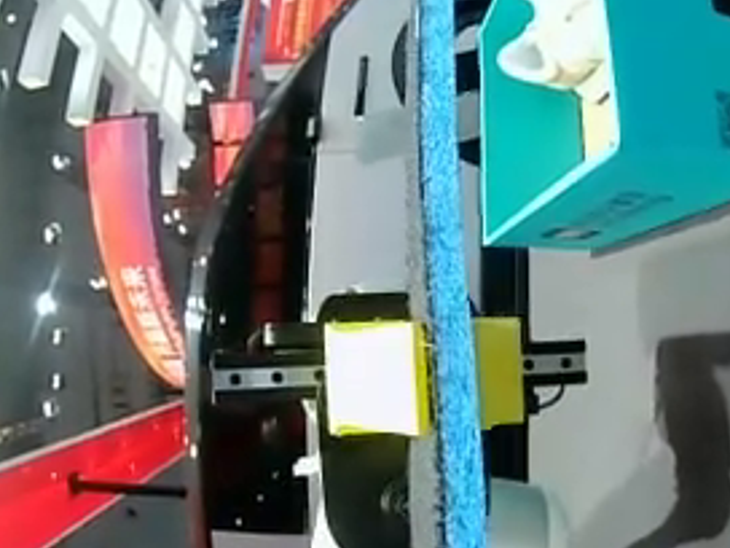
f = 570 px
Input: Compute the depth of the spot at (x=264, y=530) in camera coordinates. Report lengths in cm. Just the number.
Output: 257.7
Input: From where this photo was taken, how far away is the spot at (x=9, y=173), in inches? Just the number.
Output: 211.6
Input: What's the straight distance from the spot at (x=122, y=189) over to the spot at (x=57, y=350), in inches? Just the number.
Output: 79.6
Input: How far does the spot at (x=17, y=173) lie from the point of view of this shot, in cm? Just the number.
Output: 548.7
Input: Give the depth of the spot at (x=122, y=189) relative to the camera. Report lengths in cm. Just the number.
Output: 645.3
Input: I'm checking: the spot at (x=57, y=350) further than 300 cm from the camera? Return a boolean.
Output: true
